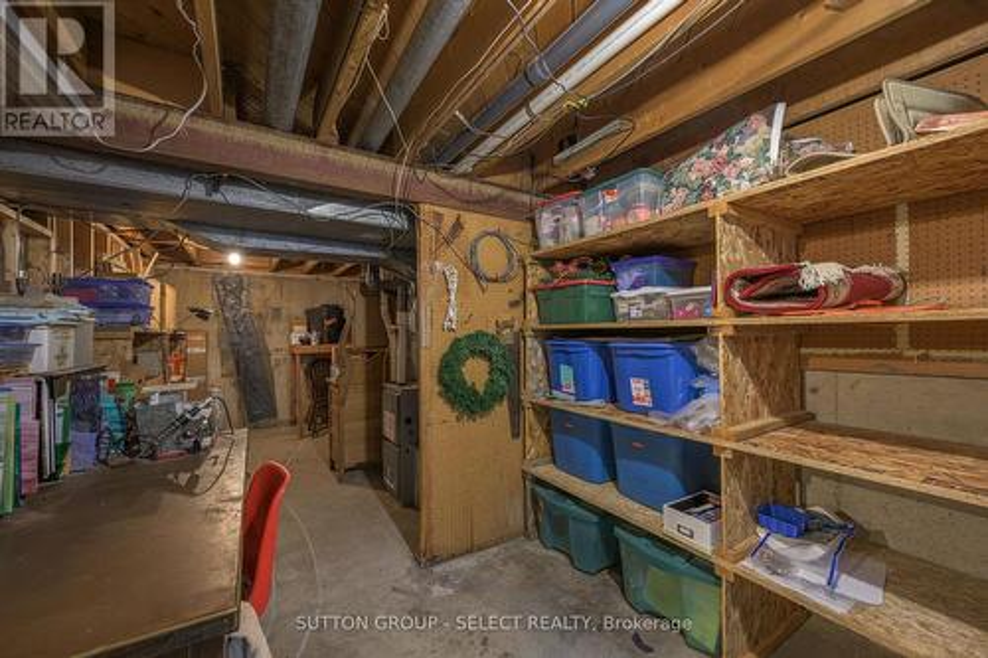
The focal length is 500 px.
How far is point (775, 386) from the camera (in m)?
2.079
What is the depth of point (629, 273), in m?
2.424
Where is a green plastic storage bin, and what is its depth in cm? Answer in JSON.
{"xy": [702, 607], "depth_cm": 204.1}
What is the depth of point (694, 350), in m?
2.187
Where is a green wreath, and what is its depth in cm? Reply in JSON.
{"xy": [463, 386], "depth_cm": 270.3}
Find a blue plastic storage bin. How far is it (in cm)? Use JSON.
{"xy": [660, 467], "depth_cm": 224.0}
